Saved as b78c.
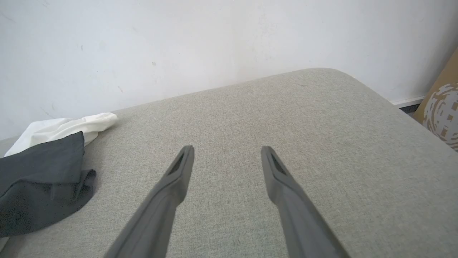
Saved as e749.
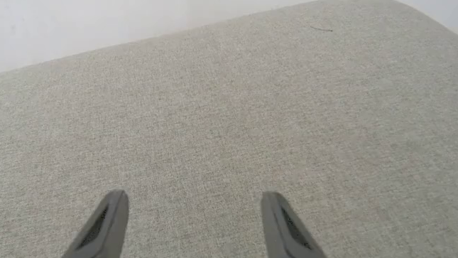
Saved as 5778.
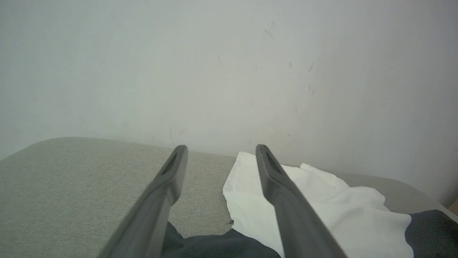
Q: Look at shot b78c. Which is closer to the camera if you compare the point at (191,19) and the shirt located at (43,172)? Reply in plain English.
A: The nearer one is the shirt located at (43,172).
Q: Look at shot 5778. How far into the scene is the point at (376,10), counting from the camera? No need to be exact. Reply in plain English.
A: Looks like 18 inches.
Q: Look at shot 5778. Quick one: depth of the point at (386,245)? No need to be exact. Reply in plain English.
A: It's 10 inches away.
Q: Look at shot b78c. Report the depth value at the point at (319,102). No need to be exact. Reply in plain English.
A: Close to 12 inches.
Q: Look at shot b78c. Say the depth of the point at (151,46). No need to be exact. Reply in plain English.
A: It's 17 inches away.
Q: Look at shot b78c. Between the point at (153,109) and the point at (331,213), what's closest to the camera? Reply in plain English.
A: The closer one is the point at (331,213).
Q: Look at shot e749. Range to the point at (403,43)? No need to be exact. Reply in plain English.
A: It's about 13 inches away.
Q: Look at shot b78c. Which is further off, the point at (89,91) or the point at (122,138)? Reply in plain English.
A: The more distant is the point at (89,91).
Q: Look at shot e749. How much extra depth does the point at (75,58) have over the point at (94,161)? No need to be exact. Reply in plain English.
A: 6 inches.
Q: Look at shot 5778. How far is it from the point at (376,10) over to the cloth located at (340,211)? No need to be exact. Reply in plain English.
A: I'd say 21 inches.
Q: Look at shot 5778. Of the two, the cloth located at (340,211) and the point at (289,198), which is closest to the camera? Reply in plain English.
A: Looks like the point at (289,198).
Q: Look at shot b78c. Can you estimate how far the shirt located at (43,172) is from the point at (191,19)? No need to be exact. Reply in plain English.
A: About 15 inches.
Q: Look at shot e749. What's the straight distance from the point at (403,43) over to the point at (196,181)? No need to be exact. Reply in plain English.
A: Somewhere around 9 inches.
